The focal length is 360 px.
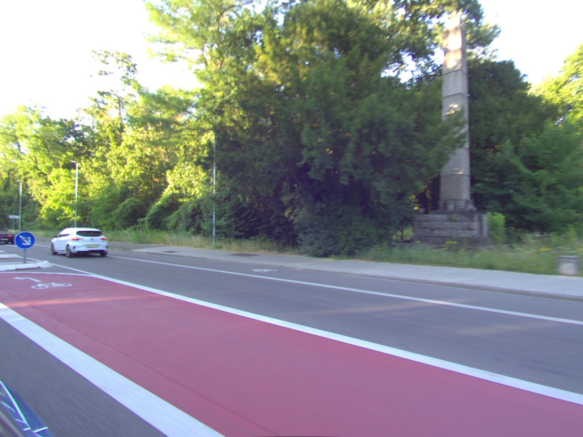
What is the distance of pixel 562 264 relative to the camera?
10.7m

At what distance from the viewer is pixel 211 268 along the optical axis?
13409mm

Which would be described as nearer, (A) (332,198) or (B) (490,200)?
(A) (332,198)

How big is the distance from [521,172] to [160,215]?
26.1 meters

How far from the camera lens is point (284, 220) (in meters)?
20.2

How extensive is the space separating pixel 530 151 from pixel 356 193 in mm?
9322

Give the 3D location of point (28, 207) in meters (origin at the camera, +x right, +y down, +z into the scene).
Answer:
(-44.39, -1.74, 62.44)

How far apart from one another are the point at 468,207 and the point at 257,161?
10934 millimetres

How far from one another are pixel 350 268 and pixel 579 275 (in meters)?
6.67

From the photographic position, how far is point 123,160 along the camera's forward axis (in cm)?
4132

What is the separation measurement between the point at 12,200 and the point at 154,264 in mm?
77058

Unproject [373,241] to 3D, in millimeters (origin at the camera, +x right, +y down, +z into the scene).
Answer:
(3471, 956, 15280)

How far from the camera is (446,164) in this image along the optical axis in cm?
1267

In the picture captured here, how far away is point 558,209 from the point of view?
14897 mm

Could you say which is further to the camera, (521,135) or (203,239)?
(203,239)

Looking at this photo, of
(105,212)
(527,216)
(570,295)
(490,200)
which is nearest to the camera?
(570,295)

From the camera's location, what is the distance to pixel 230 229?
22.1 m

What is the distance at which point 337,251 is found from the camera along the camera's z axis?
15.5 m

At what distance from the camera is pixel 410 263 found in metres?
13.5

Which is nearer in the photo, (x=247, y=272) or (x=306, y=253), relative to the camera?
(x=247, y=272)

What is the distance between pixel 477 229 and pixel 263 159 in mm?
10090

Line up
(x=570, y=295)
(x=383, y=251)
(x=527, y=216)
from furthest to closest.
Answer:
1. (x=527, y=216)
2. (x=383, y=251)
3. (x=570, y=295)

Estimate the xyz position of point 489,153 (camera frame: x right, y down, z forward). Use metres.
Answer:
(10.43, -3.36, 18.95)
